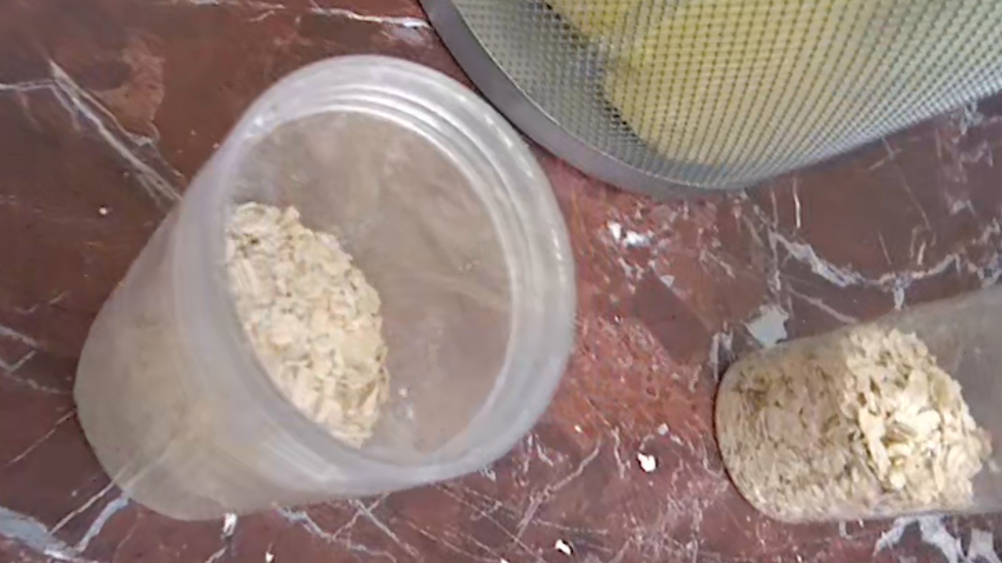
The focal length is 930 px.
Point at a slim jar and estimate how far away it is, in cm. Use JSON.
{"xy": [367, 142], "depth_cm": 15.9}
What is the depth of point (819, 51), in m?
0.241
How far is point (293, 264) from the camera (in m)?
0.207
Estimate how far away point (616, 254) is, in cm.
32.3
